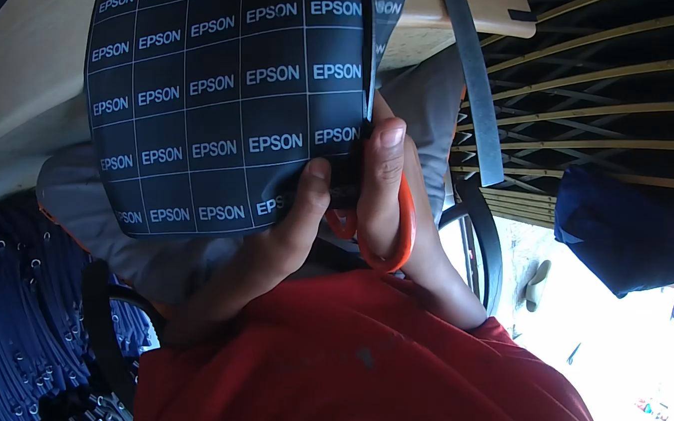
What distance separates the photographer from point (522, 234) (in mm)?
1223

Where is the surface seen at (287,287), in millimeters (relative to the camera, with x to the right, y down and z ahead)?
(-57, 88, 343)

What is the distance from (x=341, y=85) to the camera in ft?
0.569

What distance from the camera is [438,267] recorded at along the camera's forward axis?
0.768 feet

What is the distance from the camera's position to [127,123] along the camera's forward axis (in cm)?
16.5

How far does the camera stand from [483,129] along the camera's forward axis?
0.217m

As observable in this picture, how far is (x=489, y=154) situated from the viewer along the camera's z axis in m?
0.221

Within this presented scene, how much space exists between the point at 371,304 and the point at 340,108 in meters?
0.218

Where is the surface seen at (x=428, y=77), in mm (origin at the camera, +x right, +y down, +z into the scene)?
(132, -193, 401)

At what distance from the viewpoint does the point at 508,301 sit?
48.92 inches

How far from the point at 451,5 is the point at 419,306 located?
29.7 cm

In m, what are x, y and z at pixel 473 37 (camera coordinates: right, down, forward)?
(0.112, -0.143, 0.206)

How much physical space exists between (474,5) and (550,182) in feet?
1.917

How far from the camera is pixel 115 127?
0.164 meters

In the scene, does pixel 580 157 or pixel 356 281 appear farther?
pixel 580 157

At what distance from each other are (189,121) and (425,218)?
17.2 centimetres

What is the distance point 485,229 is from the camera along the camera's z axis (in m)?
0.430

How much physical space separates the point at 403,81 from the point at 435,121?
7.7cm

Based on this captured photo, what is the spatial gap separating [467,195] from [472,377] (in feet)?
1.005
